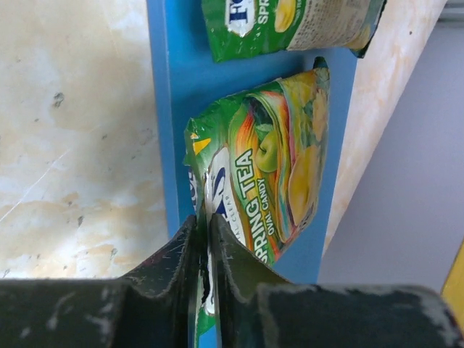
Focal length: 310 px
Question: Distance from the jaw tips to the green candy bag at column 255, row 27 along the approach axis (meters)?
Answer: Approx. 0.064 meters

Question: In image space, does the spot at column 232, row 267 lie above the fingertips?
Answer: No

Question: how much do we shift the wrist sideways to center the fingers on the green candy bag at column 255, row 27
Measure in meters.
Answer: 0.023 meters right

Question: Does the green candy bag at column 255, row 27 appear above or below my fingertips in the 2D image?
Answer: Above

